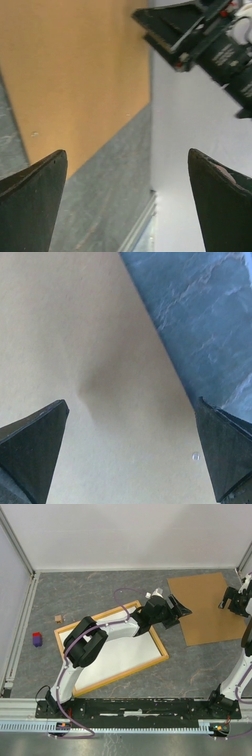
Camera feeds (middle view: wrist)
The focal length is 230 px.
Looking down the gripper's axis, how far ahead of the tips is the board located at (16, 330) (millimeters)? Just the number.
53
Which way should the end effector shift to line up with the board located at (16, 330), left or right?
left
